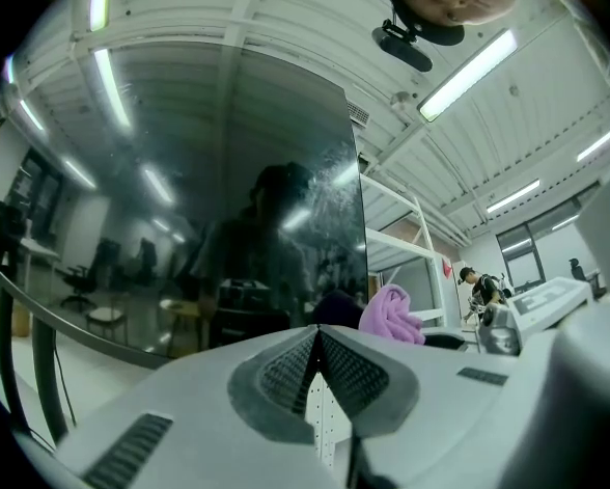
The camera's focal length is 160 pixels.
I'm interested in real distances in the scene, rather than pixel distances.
straight-line distance the spot at [426, 234] to the spot at [409, 212]:
23.9 cm
the spot at [366, 162] depth from viewpoint:
154.1 cm
range the spot at [421, 162] to the spot at [366, 162]:
95.0 cm
the spot at [426, 234] depth:
107.9 cm
the spot at [421, 162]/the spot at [357, 117] farther from lens:
The spot at [421, 162]
